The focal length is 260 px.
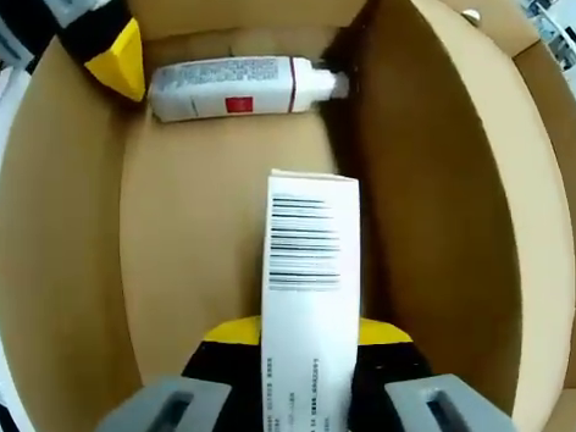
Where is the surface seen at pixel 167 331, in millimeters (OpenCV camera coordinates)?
(-65, 63, 119)

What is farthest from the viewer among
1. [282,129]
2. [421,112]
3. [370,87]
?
[282,129]

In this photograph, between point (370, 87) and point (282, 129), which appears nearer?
point (370, 87)

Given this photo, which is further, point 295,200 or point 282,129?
point 282,129

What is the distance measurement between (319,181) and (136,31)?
11.1 centimetres

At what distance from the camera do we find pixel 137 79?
102 millimetres

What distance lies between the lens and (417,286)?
0.350ft

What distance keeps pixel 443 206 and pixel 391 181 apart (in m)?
0.037

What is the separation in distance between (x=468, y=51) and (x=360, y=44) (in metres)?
0.065

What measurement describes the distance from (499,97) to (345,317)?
0.361 feet

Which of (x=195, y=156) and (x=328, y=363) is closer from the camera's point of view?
(x=328, y=363)

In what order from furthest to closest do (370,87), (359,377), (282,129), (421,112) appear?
(282,129)
(370,87)
(421,112)
(359,377)

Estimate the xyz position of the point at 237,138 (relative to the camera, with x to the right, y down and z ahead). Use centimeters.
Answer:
(-3.0, -4.5, 14.5)

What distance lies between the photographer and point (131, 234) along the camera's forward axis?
0.127 m

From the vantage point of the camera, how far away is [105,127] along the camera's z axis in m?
0.110

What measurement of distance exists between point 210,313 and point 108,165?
99 millimetres

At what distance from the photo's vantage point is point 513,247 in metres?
0.056

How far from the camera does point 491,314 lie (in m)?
0.064

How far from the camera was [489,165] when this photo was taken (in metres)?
0.063

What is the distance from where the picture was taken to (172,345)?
0.117 meters

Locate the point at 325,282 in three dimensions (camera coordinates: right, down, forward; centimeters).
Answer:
(1.0, 1.9, 7.0)

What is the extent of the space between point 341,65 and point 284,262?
0.130 meters

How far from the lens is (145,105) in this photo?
144 mm
